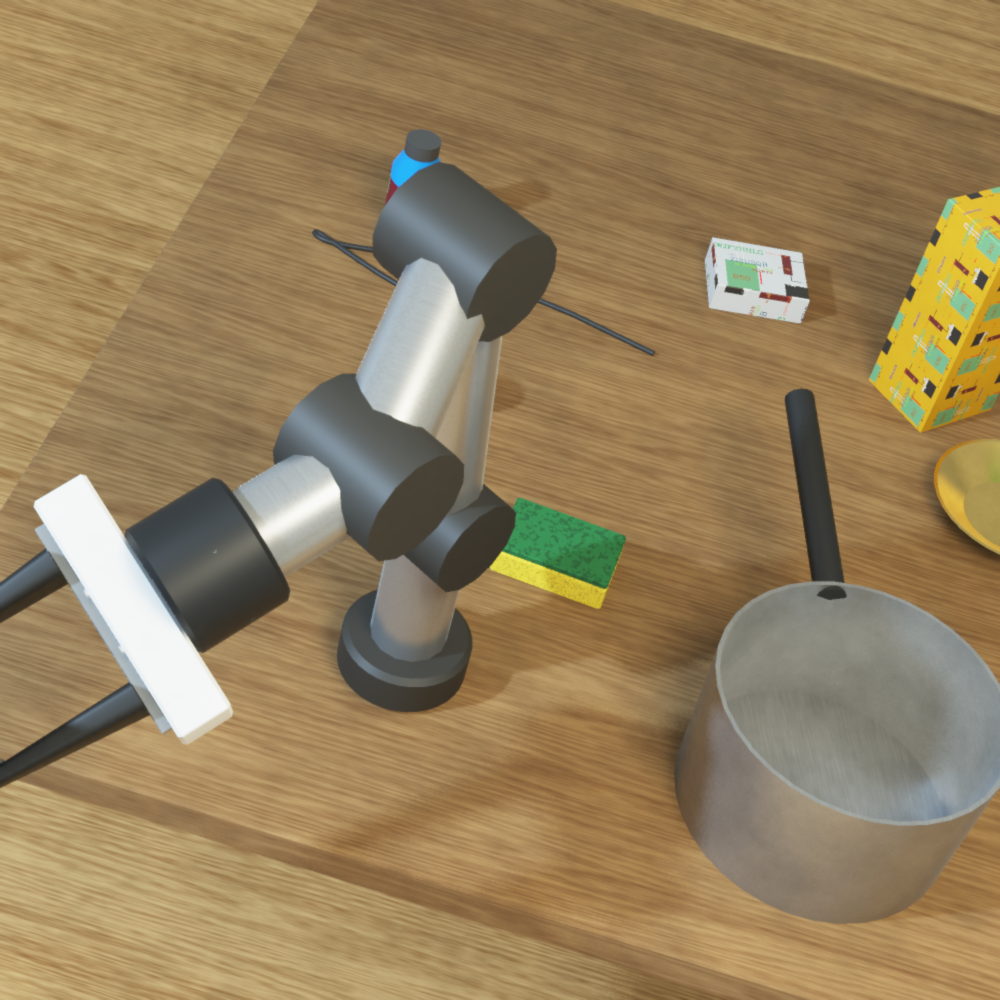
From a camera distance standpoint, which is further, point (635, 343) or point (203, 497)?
point (635, 343)

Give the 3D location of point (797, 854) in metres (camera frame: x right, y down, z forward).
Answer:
(0.187, 0.223, 1.176)

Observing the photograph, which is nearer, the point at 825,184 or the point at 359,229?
the point at 359,229

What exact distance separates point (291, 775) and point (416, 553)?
0.174 meters

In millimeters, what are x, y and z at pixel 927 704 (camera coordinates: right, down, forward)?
(298, 142, 1304)

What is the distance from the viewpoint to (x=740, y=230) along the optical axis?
175.7 centimetres

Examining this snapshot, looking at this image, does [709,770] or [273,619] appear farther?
[273,619]

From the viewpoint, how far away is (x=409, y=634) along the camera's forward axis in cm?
124.2

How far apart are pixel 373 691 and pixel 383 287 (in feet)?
1.495

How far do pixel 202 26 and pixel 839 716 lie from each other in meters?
2.494

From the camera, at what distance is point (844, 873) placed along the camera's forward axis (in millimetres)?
1177

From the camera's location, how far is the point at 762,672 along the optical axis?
132.7cm

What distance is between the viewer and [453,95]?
182.5 cm

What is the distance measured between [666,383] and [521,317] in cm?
55.5

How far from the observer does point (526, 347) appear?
157.4cm

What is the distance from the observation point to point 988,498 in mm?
1545

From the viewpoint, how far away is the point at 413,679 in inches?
49.22

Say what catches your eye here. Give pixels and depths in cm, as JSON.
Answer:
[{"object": "sponge", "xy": [560, 553], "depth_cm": 136.9}]
